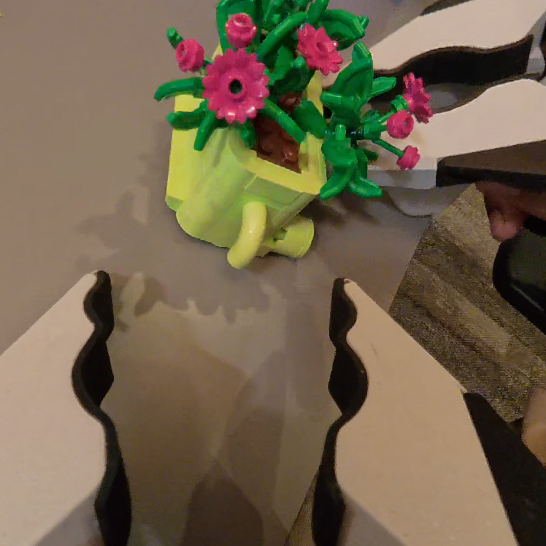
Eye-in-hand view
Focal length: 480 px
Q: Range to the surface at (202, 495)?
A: The depth is 5.3 inches.
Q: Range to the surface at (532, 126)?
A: The depth is 6.7 inches.
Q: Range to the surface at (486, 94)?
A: The depth is 7.0 inches.
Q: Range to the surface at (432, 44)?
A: The depth is 7.5 inches.
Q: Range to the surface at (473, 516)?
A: The depth is 2.7 inches.
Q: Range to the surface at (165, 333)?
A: The depth is 6.0 inches.
